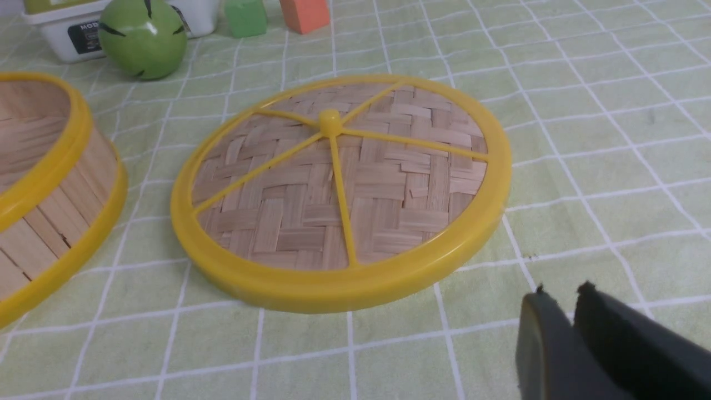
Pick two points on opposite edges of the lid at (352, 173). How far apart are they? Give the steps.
Physical size: about 20.3 cm
Endpoints: (190, 195), (508, 153)
Size in pixels = sqrt((508 - 190)^2 + (195 - 153)^2) = 321 px
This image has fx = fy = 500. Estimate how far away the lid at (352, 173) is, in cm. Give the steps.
Depth = focal length * physical size / size in pixels = 500 * 20.3 / 321 = 31.6 cm
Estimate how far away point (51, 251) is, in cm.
30.4
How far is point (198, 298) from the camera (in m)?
0.29
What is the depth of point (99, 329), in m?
0.28
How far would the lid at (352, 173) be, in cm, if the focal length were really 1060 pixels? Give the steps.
Depth = focal length * physical size / size in pixels = 1060 * 20.3 / 321 = 67.0 cm
